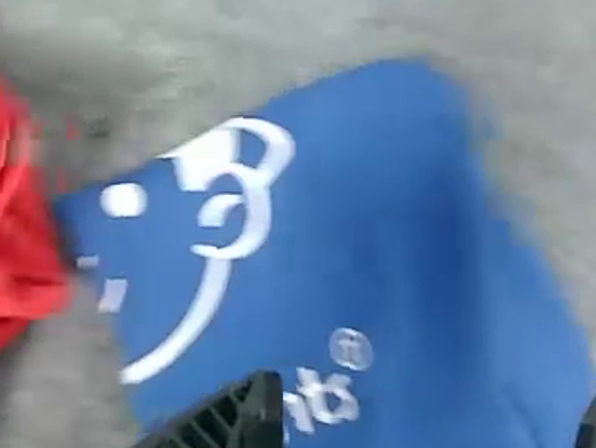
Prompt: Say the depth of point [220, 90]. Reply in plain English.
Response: From the lens, point [220, 90] is about 26.2 cm away.

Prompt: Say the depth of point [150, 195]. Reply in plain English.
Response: From the lens, point [150, 195] is about 23.0 cm away.

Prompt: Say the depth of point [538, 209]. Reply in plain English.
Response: From the lens, point [538, 209] is about 28.6 cm away.

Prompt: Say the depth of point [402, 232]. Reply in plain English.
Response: From the lens, point [402, 232] is about 22.8 cm away.

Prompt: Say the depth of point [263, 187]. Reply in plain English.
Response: From the lens, point [263, 187] is about 23.1 cm away.

